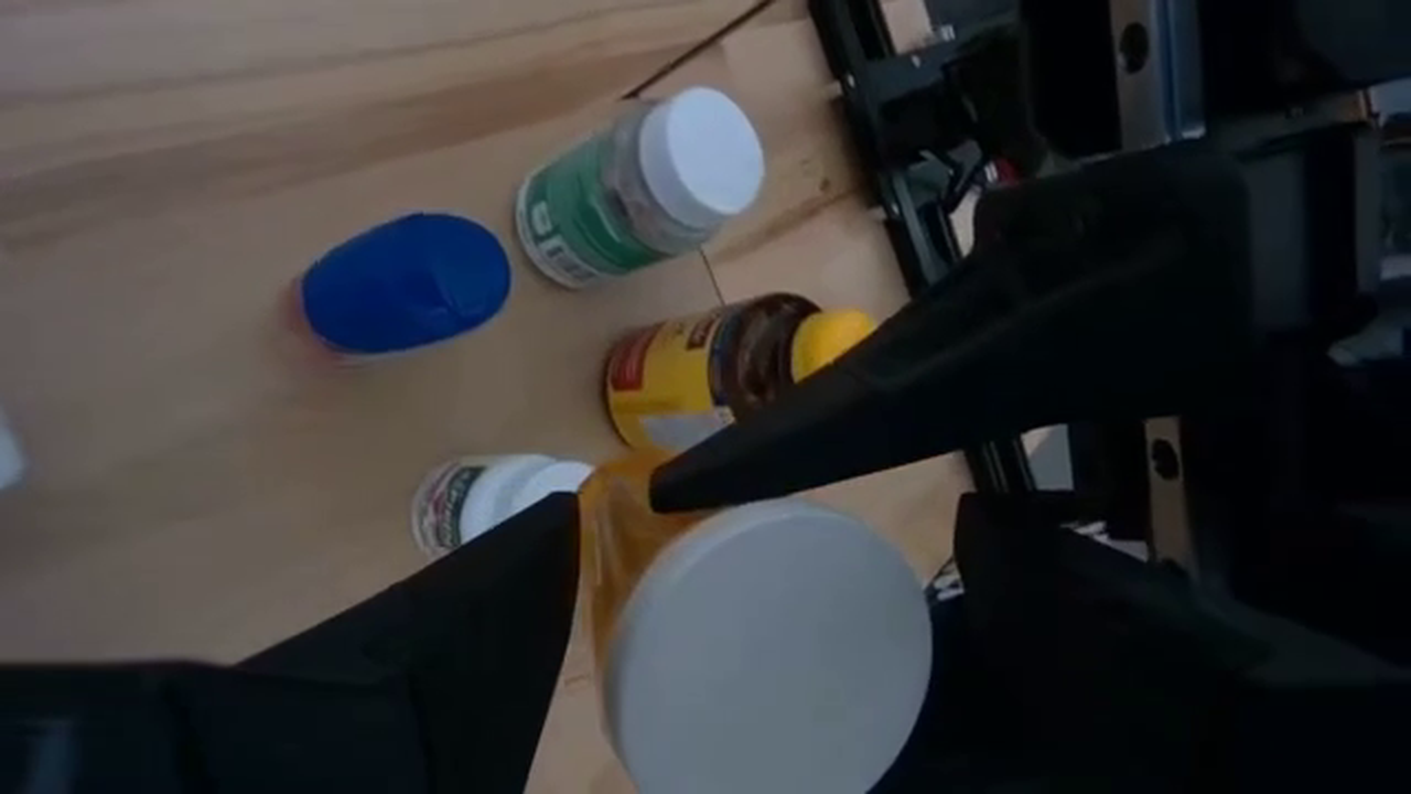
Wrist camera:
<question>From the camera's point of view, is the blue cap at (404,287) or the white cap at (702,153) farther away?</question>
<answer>The white cap</answer>
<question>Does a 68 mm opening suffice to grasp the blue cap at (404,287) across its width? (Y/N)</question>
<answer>Y</answer>
